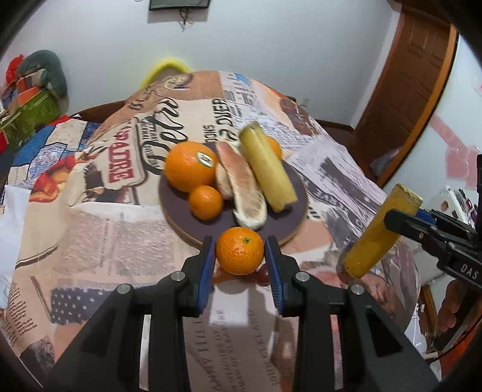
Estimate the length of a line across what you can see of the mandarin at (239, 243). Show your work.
Real size ≈ 3.3 cm
Opposite edges: (238, 275), (241, 226)
Apparent size = √((241 − 238)² + (275 − 226)²) = 49 px
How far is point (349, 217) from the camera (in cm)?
24.5
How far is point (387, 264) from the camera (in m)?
0.207
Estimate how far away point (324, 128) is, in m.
1.877
